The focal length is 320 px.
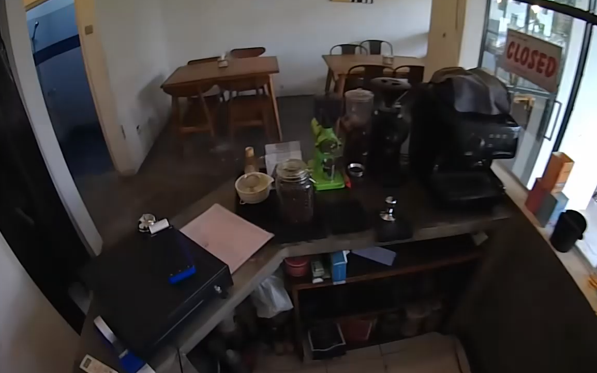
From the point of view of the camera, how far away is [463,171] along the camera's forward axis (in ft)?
3.290

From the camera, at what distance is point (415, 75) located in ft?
8.906

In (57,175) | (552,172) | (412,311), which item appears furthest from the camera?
(57,175)

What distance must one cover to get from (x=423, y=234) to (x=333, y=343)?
68.1 centimetres

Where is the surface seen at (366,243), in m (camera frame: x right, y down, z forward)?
(0.214, 0.179, 0.972)

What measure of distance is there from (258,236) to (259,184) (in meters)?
0.224

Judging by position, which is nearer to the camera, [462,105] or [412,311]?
[462,105]

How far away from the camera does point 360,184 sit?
3.888 feet

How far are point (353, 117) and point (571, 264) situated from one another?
945 mm

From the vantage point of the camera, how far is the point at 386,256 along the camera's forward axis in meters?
1.094

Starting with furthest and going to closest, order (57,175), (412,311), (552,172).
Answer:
1. (57,175)
2. (412,311)
3. (552,172)

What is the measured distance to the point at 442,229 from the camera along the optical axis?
100.6cm

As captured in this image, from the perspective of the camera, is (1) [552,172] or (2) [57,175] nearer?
(1) [552,172]

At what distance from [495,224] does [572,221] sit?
1.043 feet

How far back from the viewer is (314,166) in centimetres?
121.7

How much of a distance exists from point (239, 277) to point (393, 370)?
0.979 metres

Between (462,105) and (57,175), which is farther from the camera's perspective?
(57,175)

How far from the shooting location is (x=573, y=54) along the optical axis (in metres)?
1.158

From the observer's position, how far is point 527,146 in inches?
70.90

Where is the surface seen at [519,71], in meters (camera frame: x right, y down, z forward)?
(0.922, -0.508, 1.043)

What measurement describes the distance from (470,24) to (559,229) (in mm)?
973

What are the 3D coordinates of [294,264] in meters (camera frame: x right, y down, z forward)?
(-0.016, 0.259, 1.035)

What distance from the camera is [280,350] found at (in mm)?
1339
